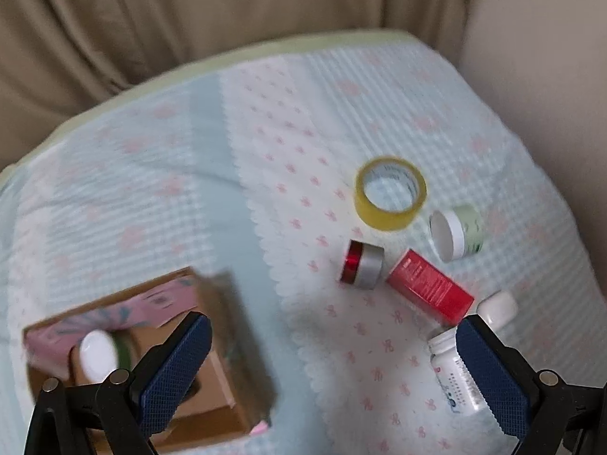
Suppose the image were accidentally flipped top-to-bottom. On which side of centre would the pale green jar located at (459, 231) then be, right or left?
Right

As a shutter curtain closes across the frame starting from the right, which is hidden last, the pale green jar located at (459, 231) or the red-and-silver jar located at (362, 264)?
The red-and-silver jar

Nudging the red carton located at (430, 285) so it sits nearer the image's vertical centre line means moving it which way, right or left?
Left

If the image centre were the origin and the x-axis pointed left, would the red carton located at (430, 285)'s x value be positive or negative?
Negative

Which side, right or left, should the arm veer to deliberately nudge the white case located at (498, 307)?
Right

